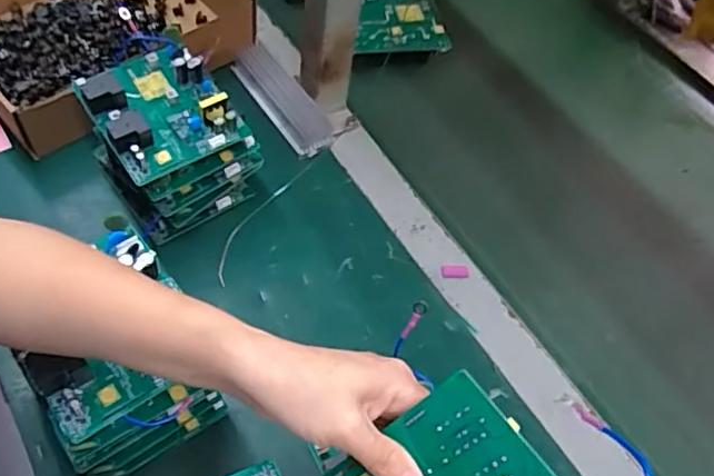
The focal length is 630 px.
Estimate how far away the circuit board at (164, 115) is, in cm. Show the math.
Edge pixels: (105, 143), (224, 91)
Actual size: about 11.8 cm
Size in the image = sqrt((224 - 105)^2 + (143 - 91)^2) = 130 px
Distance from the camera = focal length * actual size / size in the image = 630 * 11.8 / 130 = 57.2 cm
